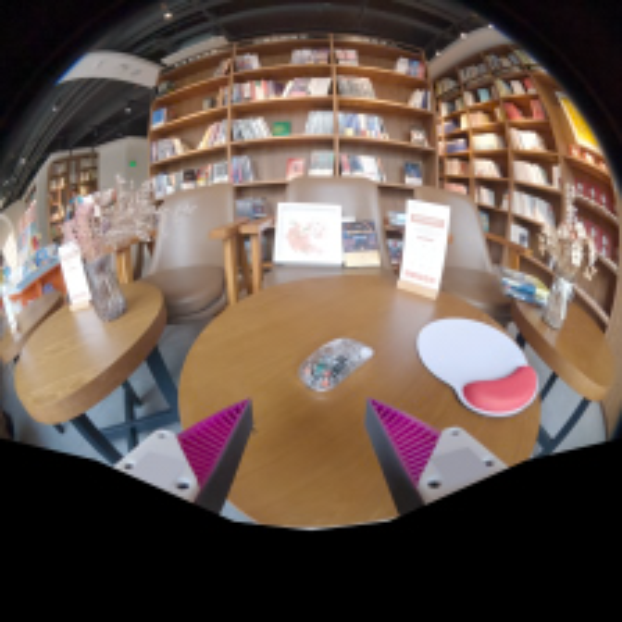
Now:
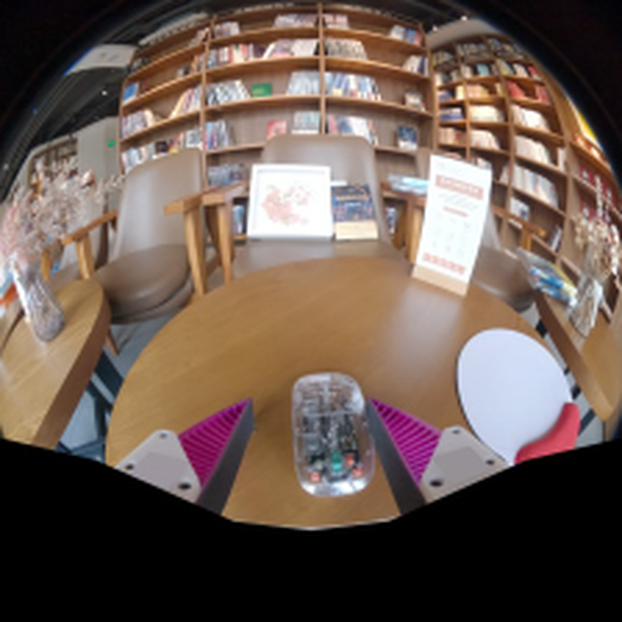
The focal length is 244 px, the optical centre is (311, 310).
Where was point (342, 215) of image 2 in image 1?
[351, 246]
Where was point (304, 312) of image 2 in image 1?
[319, 305]
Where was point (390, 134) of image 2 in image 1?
[397, 171]
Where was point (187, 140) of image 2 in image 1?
[214, 172]
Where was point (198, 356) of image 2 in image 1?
[252, 325]
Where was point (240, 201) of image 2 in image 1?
[267, 232]
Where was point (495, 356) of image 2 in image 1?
[451, 332]
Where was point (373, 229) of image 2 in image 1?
[376, 258]
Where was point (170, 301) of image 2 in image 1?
[208, 309]
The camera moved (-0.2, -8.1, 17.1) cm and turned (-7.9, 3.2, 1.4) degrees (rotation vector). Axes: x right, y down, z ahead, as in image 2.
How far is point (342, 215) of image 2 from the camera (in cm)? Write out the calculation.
In image 1: (351, 246)
Lens distortion: small
Without the rotation = (351, 246) rotated by (7.9, -3.2, -1.4) degrees = (337, 208)
Parallax in y = 208 - 215 = -7 px, too small to triangulate
Estimated depth ≈ 81.8 cm
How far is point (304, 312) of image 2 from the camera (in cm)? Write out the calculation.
In image 1: (319, 305)
Lens distortion: small
Without the rotation = (319, 305) rotated by (7.9, -3.2, -1.4) degrees = (305, 271)
Parallax in y = 271 - 312 = -41 px
Pixels from centre = 271 - 310 = -39 px
Depth = (focal length × move down - pixels from centre × move ahead) / parallax = (244 × (-8.1) - (-39) × 17.1) / (-41) = (-1976.4 - (-666.9)) / (-41) = -1309.5 / (-41) = 31.9 cm
